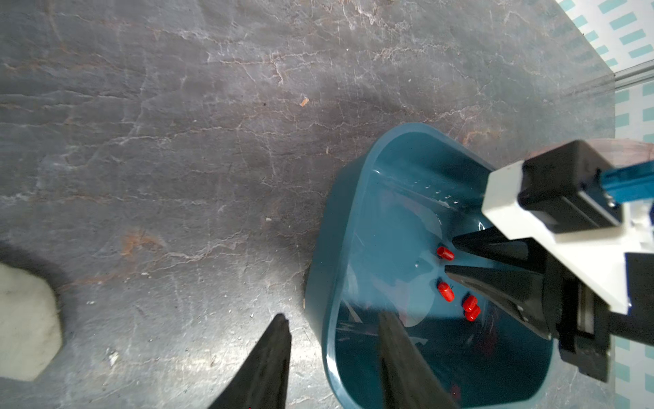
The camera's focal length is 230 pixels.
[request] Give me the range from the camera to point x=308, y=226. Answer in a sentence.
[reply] The image puts point x=308, y=226 at a depth of 17.7 cm.
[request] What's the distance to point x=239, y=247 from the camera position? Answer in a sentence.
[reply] Looking through the camera, point x=239, y=247 is about 15.4 cm away.
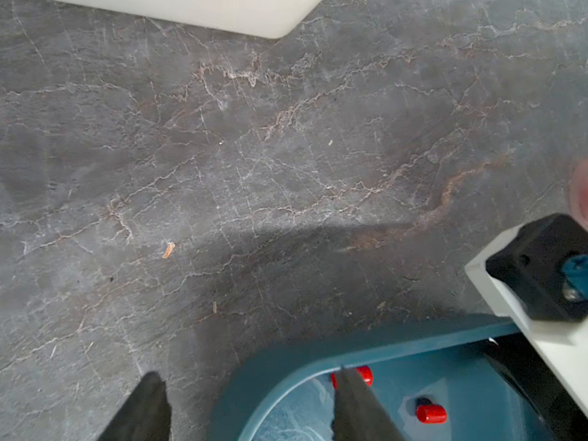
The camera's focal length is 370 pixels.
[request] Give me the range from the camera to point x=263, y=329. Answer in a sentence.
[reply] The image puts point x=263, y=329 at a depth of 21.5 cm.
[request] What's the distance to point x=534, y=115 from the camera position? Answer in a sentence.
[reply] Looking through the camera, point x=534, y=115 is about 33.2 cm away.
